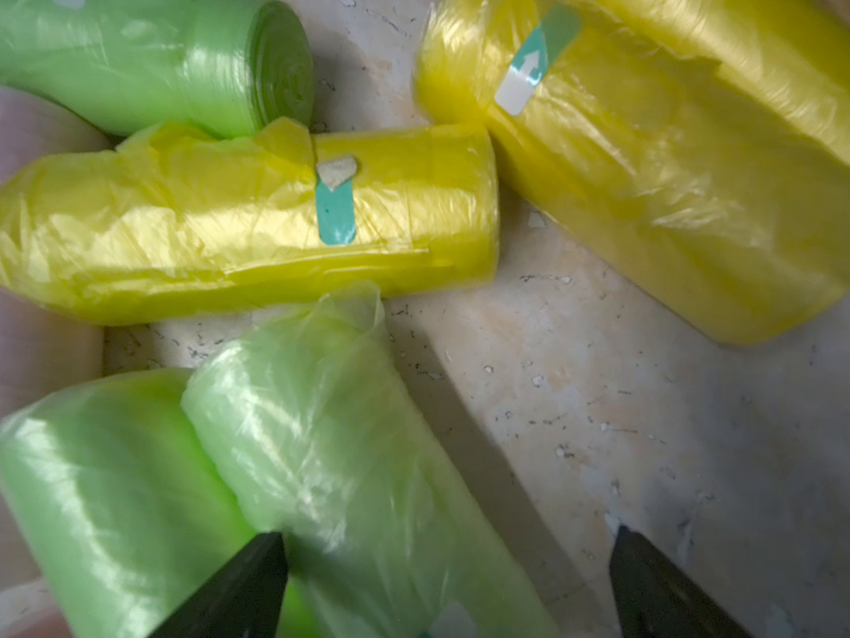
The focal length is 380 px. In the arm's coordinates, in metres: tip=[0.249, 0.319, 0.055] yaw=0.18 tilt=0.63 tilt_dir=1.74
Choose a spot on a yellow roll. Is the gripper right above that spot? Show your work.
Yellow roll: at (166, 227)
Spot straight below the gripper: (440, 553)
Error right in the picture ≈ -0.074 m
Error up in the picture ≈ 0.076 m
Picture right, in the arm's axes = (cos(yaw), sin(yaw)) = (cos(0.18), sin(0.18)) = (0.984, 0.179)
Picture up, in the arm's axes = (-sin(yaw), cos(yaw)) = (-0.179, 0.984)
Move = error right × picture right + error up × picture up = -0.074 × (0.984, 0.179) + 0.076 × (-0.179, 0.984) = (-0.086, 0.062) m
Goal = tip + move = (0.249, 0.319) + (-0.086, 0.062) = (0.163, 0.381) m
Length of the move = √((-0.086)² + 0.062²) = 0.106 m
Lined up (within 0.02 m)? 0.106 ≥ 0.02, so no
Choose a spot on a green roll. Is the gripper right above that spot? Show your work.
Green roll: at (120, 499)
Spot straight below the gripper: (440, 553)
Error right in the picture ≈ -0.077 m
Error up in the picture ≈ 0.012 m
Picture right, in the arm's axes = (cos(yaw), sin(yaw)) = (cos(0.18), sin(0.18)) = (0.984, 0.179)
Picture up, in the arm's axes = (-sin(yaw), cos(yaw)) = (-0.179, 0.984)
Move = error right × picture right + error up × picture up = -0.077 × (0.984, 0.179) + 0.012 × (-0.179, 0.984) = (-0.078, -0.002) m
Goal = tip + move = (0.249, 0.319) + (-0.078, -0.002) = (0.171, 0.317) m
Length of the move = √((-0.078)² + (-0.002)²) = 0.078 m
Lined up (within 0.02 m)? 0.078 ≥ 0.02, so no
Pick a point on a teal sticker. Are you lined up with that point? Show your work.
Teal sticker: at (334, 201)
Spot straight below the gripper: (440, 553)
Error right in the picture ≈ -0.029 m
Error up in the picture ≈ 0.083 m
Picture right, in the arm's axes = (cos(yaw), sin(yaw)) = (cos(0.18), sin(0.18)) = (0.984, 0.179)
Picture up, in the arm's axes = (-sin(yaw), cos(yaw)) = (-0.179, 0.984)
Move = error right × picture right + error up × picture up = -0.029 × (0.984, 0.179) + 0.083 × (-0.179, 0.984) = (-0.043, 0.076) m
Goal = tip + move = (0.249, 0.319) + (-0.043, 0.076) = (0.206, 0.395) m
Length of the move = √((-0.043)² + 0.076²) = 0.087 m
Lined up (within 0.02 m)? 0.087 ≥ 0.02, so no
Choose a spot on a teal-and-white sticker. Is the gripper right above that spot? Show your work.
Teal-and-white sticker: at (559, 27)
Spot straight below the gripper: (440, 553)
Error right in the picture ≈ 0.032 m
Error up in the picture ≈ 0.130 m
Picture right, in the arm's axes = (cos(yaw), sin(yaw)) = (cos(0.18), sin(0.18)) = (0.984, 0.179)
Picture up, in the arm's axes = (-sin(yaw), cos(yaw)) = (-0.179, 0.984)
Move = error right × picture right + error up × picture up = 0.032 × (0.984, 0.179) + 0.130 × (-0.179, 0.984) = (0.008, 0.134) m
Goal = tip + move = (0.249, 0.319) + (0.008, 0.134) = (0.257, 0.453) m
Length of the move = √(0.008² + 0.134²) = 0.134 m
Lined up (within 0.02 m)? 0.134 ≥ 0.02, so no
